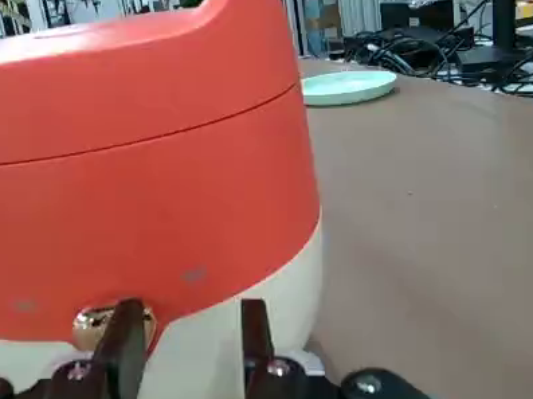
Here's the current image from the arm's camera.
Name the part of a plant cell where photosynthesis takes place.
The chloroplast
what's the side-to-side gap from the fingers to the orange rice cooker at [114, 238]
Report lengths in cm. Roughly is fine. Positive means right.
-3
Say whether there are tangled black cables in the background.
Yes, there are.
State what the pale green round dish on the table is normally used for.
Holding or serving food
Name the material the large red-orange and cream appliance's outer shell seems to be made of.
Plastic
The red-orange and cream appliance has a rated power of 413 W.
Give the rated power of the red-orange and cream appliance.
413 W
